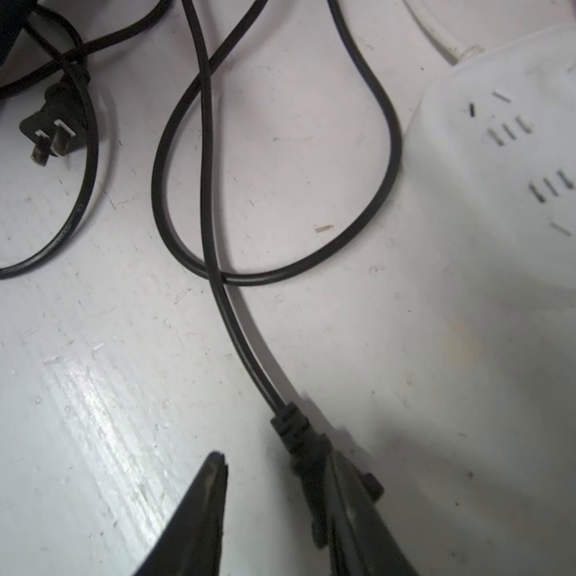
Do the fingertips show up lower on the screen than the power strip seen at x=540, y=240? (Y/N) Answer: Y.
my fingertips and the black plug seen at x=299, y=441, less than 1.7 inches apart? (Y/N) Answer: Y
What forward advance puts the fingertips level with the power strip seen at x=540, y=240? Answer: Roughly 4.4 centimetres.
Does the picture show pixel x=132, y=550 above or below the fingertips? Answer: In the picture, pixel x=132, y=550 is below the fingertips.
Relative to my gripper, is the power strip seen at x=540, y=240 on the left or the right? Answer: I'd say right.
